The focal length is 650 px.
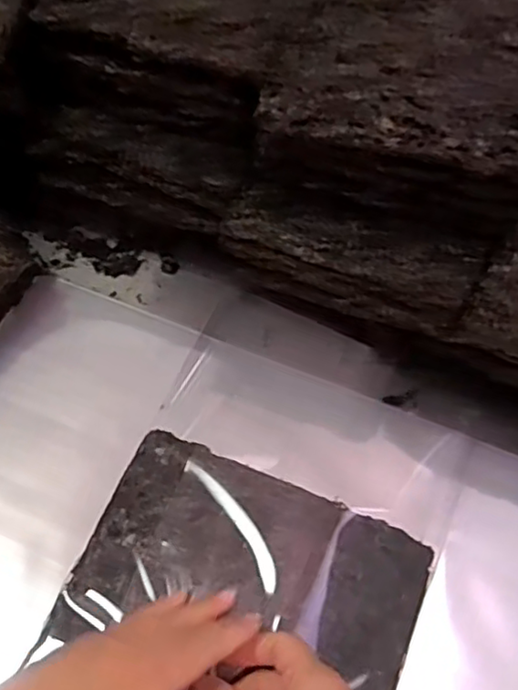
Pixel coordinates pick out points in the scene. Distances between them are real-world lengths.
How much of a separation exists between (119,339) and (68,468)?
0.125 metres

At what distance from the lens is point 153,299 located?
0.586 meters

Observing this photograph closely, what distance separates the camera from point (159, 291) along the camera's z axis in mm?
592

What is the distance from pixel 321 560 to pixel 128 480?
129mm

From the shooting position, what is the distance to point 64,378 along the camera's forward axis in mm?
527

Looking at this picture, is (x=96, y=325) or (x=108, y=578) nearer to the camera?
(x=108, y=578)

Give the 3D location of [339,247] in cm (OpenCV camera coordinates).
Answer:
(5.3, -6.5, 49.7)

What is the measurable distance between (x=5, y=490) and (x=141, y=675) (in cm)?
24.2

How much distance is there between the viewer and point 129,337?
562 millimetres

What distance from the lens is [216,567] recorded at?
0.372 meters

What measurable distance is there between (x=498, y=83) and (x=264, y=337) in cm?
23.6

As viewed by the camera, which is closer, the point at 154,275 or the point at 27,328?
the point at 27,328

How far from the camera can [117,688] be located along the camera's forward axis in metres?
0.269

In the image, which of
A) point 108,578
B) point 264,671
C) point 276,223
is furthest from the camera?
point 276,223

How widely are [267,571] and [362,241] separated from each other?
0.251m

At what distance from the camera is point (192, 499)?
0.395 metres

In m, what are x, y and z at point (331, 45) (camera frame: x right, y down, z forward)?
(0.042, -0.193, 0.478)

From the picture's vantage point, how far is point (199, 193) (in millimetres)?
529

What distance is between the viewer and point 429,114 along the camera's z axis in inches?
18.00

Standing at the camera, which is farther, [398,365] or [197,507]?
[398,365]

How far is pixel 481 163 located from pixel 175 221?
0.236 metres

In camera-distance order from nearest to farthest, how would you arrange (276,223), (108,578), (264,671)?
(264,671), (108,578), (276,223)

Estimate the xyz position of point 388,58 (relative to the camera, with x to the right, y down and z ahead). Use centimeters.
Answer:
(7.8, -18.0, 47.4)
